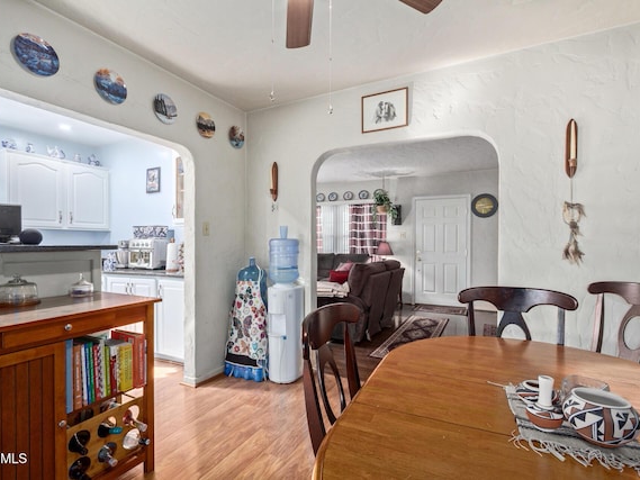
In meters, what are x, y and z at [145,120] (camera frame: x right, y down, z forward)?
(-1.25, -0.85, 2.41)

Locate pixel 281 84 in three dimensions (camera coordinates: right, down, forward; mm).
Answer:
(-316, -1264, 2793)

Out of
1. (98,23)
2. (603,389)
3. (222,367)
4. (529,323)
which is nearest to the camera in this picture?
(603,389)

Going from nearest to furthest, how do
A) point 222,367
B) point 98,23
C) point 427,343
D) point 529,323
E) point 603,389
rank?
point 603,389 < point 427,343 < point 98,23 < point 529,323 < point 222,367

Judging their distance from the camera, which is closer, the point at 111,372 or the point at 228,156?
the point at 111,372

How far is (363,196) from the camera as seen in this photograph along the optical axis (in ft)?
23.9

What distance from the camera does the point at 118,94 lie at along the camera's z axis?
7.24ft

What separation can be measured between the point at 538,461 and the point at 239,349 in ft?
8.74

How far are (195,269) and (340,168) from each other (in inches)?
148

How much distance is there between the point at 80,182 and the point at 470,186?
20.2ft

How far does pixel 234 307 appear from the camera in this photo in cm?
314

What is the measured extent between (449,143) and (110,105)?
386 centimetres

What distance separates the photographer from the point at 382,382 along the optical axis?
1146 millimetres

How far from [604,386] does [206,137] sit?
295cm

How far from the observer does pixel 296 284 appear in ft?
10.2

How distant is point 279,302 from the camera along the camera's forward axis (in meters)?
2.89

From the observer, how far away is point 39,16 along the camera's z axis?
179 centimetres

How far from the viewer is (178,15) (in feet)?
6.20

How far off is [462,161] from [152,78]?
15.4 ft

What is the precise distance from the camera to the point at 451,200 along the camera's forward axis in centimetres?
652

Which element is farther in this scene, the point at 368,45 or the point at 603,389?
the point at 368,45

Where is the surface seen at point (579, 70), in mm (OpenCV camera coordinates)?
(1596, -1046, 2186)

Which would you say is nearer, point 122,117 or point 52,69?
point 52,69
